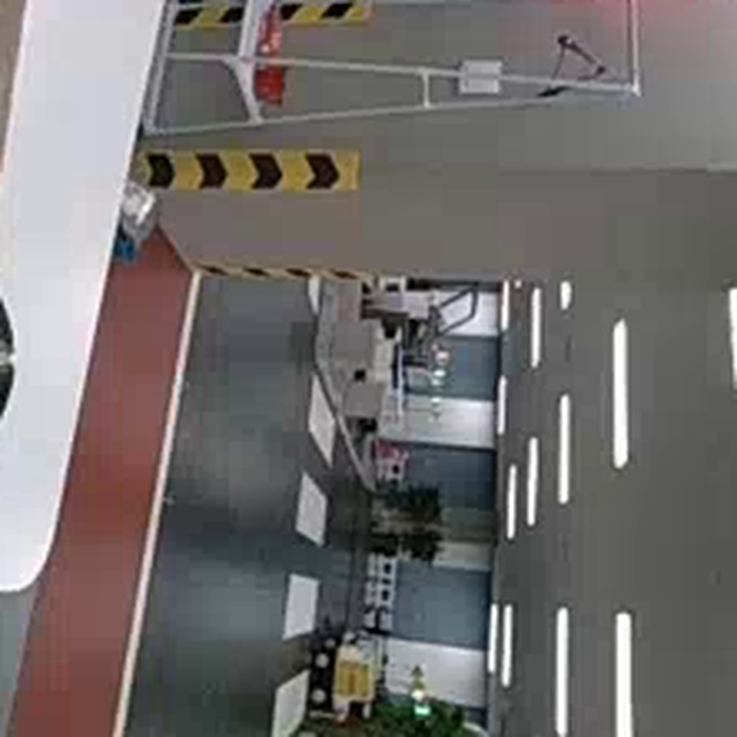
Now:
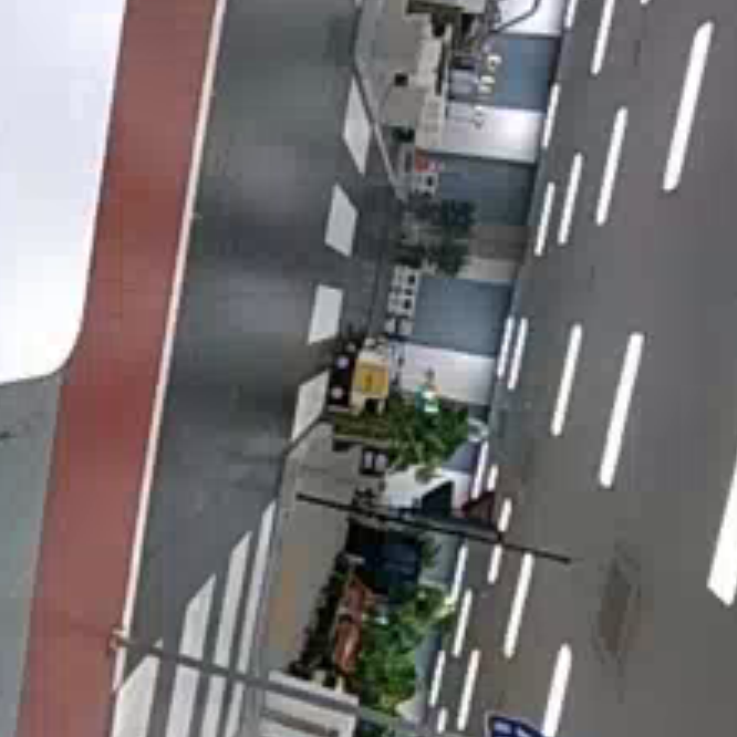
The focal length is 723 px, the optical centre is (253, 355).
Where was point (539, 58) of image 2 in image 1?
[484, 355]
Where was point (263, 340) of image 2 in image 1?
[236, 636]
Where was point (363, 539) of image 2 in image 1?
out of view
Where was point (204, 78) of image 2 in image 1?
[175, 373]
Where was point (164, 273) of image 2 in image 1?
[132, 559]
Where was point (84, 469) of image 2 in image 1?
out of view
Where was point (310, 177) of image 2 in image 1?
[278, 468]
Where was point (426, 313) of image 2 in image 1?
[406, 604]
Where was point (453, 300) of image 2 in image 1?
[432, 589]
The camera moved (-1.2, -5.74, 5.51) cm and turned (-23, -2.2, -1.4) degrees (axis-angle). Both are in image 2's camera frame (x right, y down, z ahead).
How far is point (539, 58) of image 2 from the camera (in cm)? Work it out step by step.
Same point in image 1: (484, 355)
Lens distortion: small
Without the rotation = (484, 355) rotated by (23, 2.2, 1.4) degrees = (540, 53)
Disparity in y = 53 - 58 = -5 px, too small to triangulate
Estimated depth ≈ 1278.7 cm
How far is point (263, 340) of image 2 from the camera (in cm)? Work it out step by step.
Same point in image 1: (236, 636)
Lens distortion: small
Without the rotation = (236, 636) rotated by (23, 2.2, 1.4) degrees = (261, 333)
Disparity in y = 333 - 340 = -7 px, too small to triangulate
Estimated depth ≈ 491.3 cm
